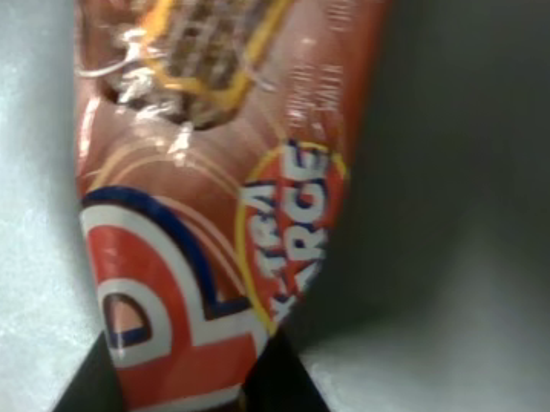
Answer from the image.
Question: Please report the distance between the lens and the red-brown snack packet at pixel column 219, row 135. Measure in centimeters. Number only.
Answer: 6.7

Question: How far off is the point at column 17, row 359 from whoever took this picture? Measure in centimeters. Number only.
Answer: 9.6

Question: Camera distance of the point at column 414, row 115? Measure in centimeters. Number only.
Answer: 8.5

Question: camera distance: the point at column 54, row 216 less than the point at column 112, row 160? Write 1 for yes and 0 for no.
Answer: 0

